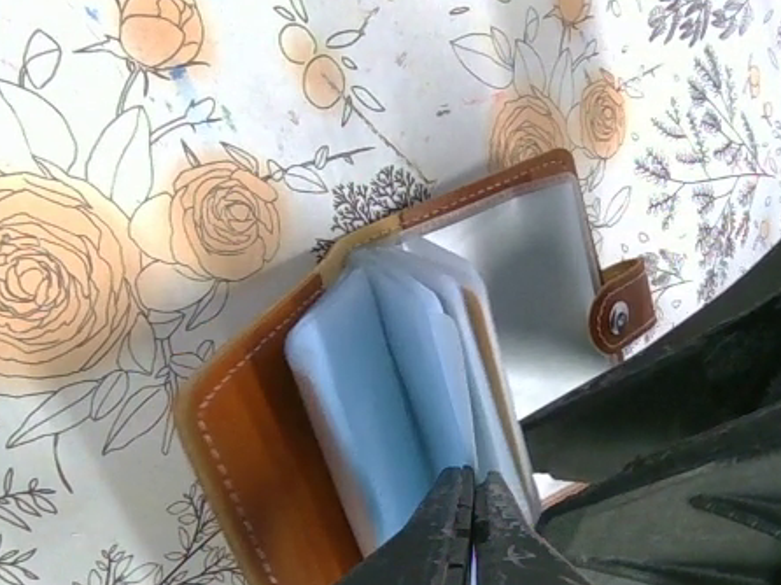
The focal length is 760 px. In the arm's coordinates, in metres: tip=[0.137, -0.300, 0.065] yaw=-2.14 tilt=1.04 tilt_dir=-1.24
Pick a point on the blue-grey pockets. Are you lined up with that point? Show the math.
Blue-grey pockets: pixel (393, 384)
Going straight down, the gripper lands at: (308, 446)
Error right in the image ≈ -0.007 m, ignoring height (the point only appears right of the landing spot because of the viewpoint)
Error up in the image ≈ 0.020 m
Image right, in the arm's axes = (cos(yaw), sin(yaw)) = (cos(-2.14), sin(-2.14)) = (-0.539, -0.842)
Image up, in the arm's axes = (-sin(yaw), cos(yaw)) = (0.842, -0.539)
Move = error right × image right + error up × image up = -0.007 × (-0.539, -0.842) + 0.020 × (0.842, -0.539) = (0.021, -0.005) m
New position = tip + move = (0.137, -0.300) + (0.021, -0.005) = (0.158, -0.305) m
Distance to move = √(0.021² + (-0.005)²) = 0.022 m
Lined up (within 0.02 m)? 0.022 ≥ 0.02, so no
